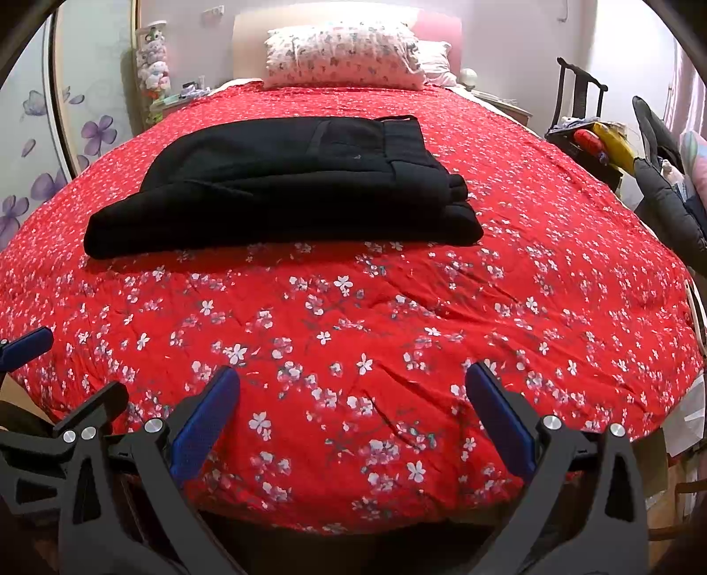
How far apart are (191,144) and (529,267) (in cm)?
34.5

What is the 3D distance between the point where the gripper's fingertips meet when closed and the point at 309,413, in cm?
3.5

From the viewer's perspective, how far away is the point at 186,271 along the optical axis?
155mm

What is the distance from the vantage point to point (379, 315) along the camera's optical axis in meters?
0.153

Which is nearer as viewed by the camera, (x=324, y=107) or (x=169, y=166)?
(x=169, y=166)

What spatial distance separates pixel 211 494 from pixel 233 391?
0.055 meters

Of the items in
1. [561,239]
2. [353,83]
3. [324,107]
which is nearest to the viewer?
[561,239]

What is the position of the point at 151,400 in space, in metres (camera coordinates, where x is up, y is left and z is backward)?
(-0.058, 0.104, -0.102)

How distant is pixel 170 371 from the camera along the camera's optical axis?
113 mm

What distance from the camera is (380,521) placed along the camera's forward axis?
0.086 m

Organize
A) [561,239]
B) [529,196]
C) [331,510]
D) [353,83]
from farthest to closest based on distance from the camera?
[353,83]
[529,196]
[561,239]
[331,510]

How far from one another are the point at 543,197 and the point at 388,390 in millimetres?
351

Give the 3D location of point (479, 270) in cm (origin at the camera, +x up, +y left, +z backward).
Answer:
(1.1, -8.5, -17.1)

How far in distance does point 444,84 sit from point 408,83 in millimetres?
542

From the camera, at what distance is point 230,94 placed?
2.960ft

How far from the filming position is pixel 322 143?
0.773 ft

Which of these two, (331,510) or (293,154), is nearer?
(331,510)

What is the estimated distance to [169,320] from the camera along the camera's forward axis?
13.3 cm

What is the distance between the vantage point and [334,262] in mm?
169

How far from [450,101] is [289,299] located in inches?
43.96

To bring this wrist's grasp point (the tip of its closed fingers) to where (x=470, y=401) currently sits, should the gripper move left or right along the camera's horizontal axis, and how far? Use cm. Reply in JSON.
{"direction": "right", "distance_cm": 4.9}

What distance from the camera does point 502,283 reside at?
6.56 inches

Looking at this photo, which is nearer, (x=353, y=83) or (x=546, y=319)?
(x=546, y=319)

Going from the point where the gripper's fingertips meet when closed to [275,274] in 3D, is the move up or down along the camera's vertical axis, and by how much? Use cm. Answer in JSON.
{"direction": "up", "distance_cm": 4.4}

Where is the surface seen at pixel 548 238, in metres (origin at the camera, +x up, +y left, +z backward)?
(0.044, -0.177, -0.200)

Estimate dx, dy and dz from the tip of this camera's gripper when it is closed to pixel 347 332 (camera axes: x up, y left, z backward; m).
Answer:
(0.013, 0.004, -0.012)

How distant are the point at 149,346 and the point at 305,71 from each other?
117.7cm
